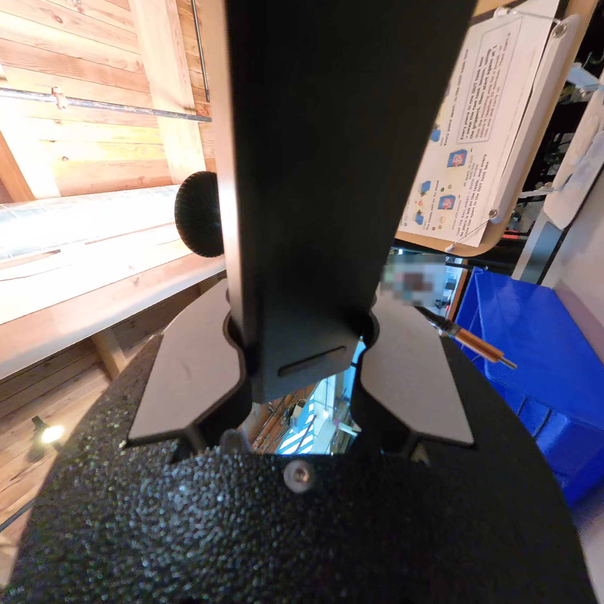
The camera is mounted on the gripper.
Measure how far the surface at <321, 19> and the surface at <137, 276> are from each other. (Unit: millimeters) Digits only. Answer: 2406
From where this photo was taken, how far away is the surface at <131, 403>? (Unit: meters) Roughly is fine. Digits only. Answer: 0.07
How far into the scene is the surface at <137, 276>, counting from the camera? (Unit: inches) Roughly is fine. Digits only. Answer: 80
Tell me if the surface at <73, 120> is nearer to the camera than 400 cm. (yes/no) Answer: yes
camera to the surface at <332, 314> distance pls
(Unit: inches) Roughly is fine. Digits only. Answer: 3
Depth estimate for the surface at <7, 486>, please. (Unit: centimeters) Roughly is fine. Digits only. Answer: 203
